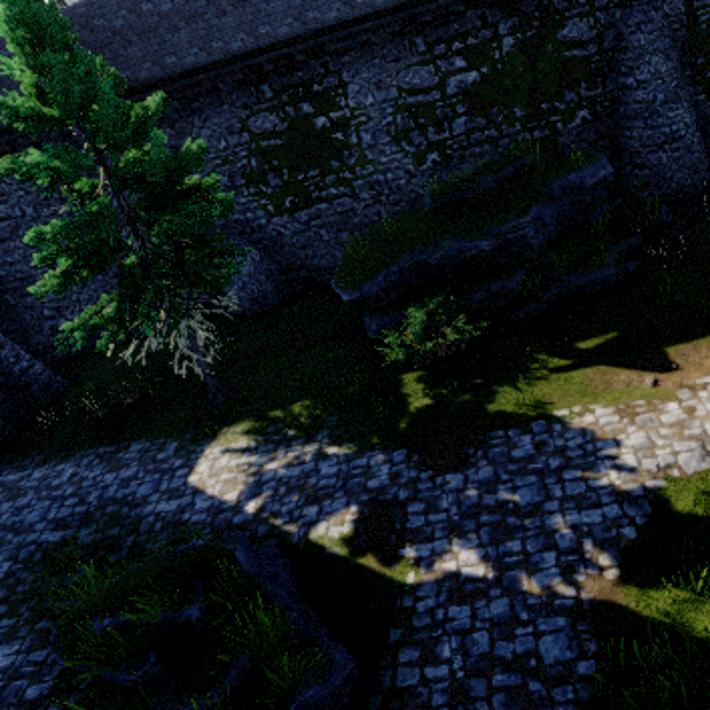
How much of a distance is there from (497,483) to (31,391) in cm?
1611

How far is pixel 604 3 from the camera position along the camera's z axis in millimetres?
17382

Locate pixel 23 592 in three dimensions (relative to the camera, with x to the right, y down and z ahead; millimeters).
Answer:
(-6277, 4522, 14181)

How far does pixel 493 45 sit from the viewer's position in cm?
1844

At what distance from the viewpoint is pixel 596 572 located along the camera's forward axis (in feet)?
30.2

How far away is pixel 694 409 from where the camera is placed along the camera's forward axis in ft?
35.8

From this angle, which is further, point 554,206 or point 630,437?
point 554,206

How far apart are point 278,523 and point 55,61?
9654 millimetres

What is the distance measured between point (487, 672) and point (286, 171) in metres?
16.9

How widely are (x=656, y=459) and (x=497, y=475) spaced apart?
2740 mm

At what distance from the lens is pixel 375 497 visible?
1211cm

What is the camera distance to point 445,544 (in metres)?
10.6

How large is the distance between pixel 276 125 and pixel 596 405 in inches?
547

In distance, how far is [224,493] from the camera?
14.1 meters

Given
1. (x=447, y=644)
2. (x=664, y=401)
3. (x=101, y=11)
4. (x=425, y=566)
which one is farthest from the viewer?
(x=101, y=11)

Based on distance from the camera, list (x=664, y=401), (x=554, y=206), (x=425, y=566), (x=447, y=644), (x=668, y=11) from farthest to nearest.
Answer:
1. (x=668, y=11)
2. (x=554, y=206)
3. (x=664, y=401)
4. (x=425, y=566)
5. (x=447, y=644)

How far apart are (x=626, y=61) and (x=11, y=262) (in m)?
21.8

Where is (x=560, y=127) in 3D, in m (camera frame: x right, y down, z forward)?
(6.68, -7.35, 19.44)

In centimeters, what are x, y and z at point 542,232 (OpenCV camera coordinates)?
(491, -320, 1591)

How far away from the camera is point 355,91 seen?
19.7 m

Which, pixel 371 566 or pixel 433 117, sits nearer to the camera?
pixel 371 566

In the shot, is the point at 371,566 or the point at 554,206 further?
the point at 554,206

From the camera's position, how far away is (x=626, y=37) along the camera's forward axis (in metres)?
17.4
